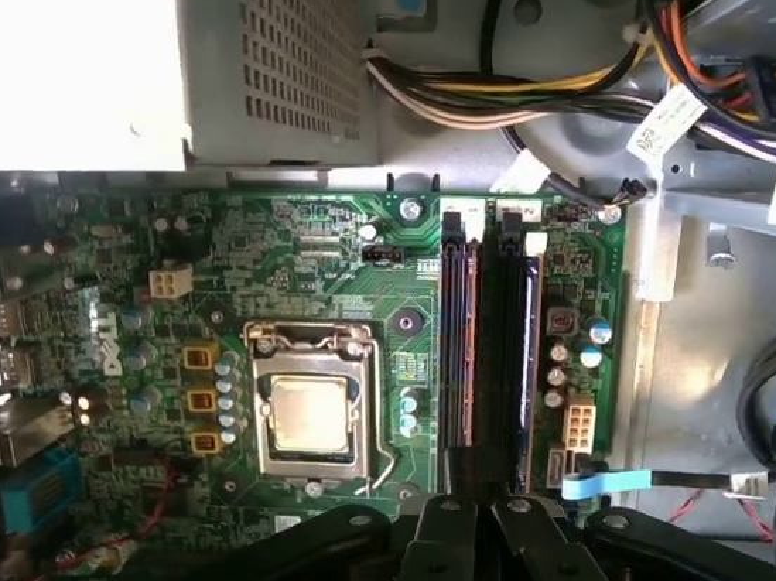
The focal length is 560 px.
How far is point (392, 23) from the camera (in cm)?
20.0
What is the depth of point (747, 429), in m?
0.225
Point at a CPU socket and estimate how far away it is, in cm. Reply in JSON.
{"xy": [317, 373], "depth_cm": 22.0}
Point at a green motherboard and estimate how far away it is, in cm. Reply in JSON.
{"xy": [256, 335], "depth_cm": 21.7}
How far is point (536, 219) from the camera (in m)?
0.205
